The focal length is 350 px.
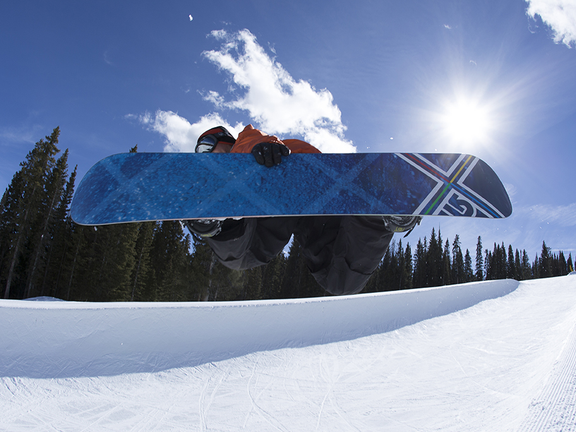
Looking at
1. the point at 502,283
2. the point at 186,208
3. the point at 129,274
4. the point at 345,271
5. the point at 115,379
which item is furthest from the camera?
the point at 129,274

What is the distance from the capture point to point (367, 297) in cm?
478

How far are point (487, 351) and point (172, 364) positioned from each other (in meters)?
2.95

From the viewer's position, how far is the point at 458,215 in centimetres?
333

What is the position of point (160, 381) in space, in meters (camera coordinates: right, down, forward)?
(-0.95, 1.24, 2.64)

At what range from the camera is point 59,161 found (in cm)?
2368

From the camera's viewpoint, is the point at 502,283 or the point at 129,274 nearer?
the point at 502,283

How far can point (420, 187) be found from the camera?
11.2ft

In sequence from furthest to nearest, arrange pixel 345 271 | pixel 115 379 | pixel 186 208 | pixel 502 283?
pixel 502 283 > pixel 345 271 > pixel 186 208 > pixel 115 379

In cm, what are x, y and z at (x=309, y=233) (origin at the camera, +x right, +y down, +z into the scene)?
(27, 20, 409)

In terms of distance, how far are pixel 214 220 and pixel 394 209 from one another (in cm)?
173

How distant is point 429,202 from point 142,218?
267 cm

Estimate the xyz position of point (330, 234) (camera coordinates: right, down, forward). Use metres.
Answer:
(0.50, 0.22, 4.04)

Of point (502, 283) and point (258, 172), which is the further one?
point (502, 283)

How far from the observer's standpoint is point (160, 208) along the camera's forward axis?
10.6 ft

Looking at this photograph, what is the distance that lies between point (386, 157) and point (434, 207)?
2.21ft

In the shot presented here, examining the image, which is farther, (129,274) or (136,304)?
(129,274)

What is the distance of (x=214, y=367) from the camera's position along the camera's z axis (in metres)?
2.86

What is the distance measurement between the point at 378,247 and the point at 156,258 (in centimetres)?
2600

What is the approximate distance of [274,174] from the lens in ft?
11.2

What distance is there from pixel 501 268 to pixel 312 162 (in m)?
66.7

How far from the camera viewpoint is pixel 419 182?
3409 mm

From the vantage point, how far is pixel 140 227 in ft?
79.6
